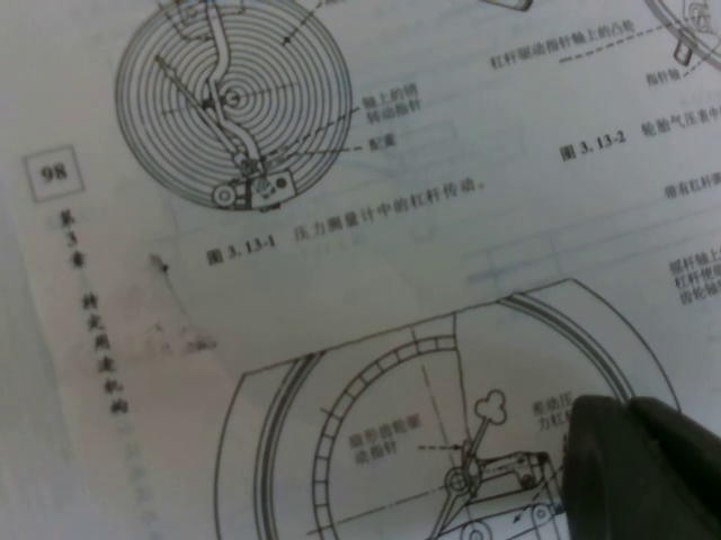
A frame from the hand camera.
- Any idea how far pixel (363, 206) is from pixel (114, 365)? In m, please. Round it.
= 0.05
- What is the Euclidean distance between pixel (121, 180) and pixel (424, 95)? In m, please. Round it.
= 0.06
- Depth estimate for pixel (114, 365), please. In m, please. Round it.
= 0.12
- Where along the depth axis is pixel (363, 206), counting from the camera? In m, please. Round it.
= 0.13
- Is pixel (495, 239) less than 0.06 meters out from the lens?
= No
